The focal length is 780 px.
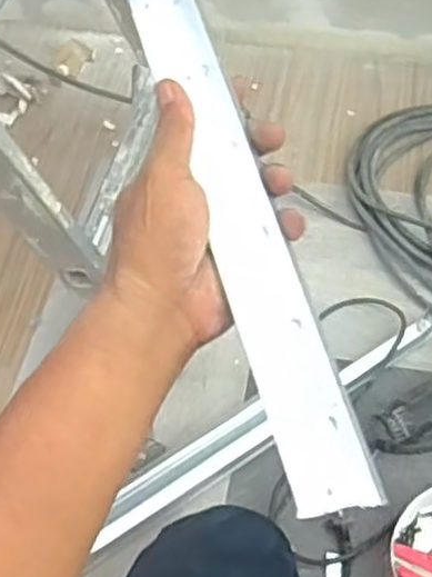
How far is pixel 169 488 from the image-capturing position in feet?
3.07

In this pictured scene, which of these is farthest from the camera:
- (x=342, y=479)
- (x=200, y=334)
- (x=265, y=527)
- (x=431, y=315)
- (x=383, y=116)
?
(x=383, y=116)

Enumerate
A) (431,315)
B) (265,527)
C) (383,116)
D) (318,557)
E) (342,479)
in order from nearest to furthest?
(342,479)
(265,527)
(318,557)
(431,315)
(383,116)

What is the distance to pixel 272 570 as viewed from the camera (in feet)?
2.43

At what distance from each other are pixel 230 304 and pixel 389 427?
1.878 feet

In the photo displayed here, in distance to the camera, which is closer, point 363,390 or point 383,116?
point 363,390

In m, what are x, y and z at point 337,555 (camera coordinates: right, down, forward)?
(0.138, 0.302, 0.908)

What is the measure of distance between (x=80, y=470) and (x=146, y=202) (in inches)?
5.24

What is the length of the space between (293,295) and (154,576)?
42.4 cm

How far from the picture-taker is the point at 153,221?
0.38 m

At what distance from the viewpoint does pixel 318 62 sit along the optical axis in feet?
4.45

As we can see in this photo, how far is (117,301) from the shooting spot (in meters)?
0.39

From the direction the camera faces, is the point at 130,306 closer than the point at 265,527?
Yes

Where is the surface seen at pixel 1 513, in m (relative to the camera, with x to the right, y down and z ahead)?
(-0.098, 0.102, 0.371)

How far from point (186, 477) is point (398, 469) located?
252mm

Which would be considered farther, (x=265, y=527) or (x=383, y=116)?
(x=383, y=116)

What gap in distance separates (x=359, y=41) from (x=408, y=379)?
0.62 metres

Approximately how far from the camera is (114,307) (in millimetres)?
387

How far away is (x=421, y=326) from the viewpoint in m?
1.03

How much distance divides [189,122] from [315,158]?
0.83 m

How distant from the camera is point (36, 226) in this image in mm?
799

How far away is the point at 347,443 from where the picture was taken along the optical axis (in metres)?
0.37

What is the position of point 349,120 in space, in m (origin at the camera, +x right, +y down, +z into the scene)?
(0.217, -0.273, 1.254)
